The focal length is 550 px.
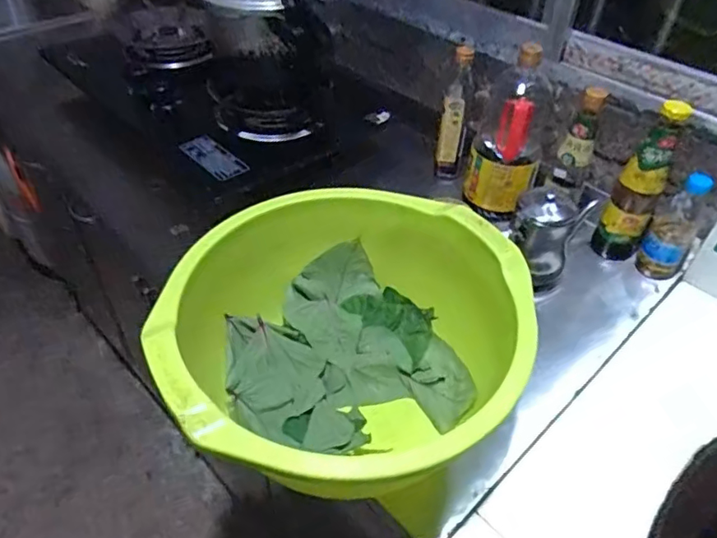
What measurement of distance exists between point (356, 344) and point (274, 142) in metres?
0.459

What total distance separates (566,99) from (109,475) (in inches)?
53.39

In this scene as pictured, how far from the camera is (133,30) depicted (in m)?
1.244

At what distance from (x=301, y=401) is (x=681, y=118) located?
646 millimetres

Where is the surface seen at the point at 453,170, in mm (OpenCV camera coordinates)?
(190, -196, 1093)

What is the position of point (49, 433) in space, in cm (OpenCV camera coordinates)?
(-84.9, 45.1, 150.5)

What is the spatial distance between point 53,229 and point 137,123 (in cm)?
74.3

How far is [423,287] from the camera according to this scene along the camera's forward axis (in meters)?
0.873

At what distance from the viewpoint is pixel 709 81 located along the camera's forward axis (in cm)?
81.2

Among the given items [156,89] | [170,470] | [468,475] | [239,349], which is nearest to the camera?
[468,475]

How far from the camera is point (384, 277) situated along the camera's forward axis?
87.3 centimetres

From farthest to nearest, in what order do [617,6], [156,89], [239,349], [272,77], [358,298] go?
[156,89]
[272,77]
[617,6]
[358,298]
[239,349]

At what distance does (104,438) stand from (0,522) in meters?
0.287

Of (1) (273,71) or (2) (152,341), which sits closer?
(2) (152,341)

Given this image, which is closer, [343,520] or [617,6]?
[617,6]

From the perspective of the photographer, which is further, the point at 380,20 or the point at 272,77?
the point at 380,20

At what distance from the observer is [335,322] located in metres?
0.755

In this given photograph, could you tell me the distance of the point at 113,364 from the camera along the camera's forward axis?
1.634 m

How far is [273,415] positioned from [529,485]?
32.4 cm

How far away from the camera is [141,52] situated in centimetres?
117.7

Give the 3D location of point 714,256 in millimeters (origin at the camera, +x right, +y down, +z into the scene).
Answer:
(558, -20, 858)

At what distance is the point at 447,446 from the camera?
0.470 metres

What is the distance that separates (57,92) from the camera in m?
1.256
